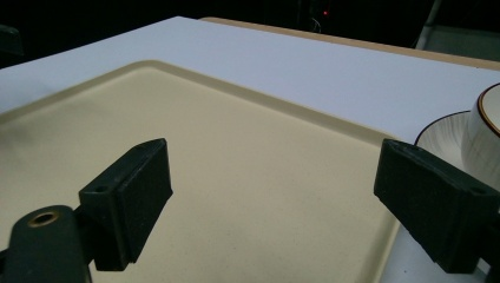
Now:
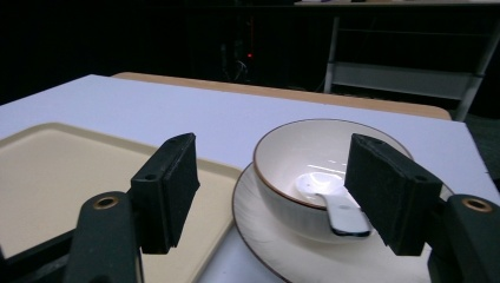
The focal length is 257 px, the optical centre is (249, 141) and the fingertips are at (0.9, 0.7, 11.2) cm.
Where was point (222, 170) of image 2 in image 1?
[362, 133]
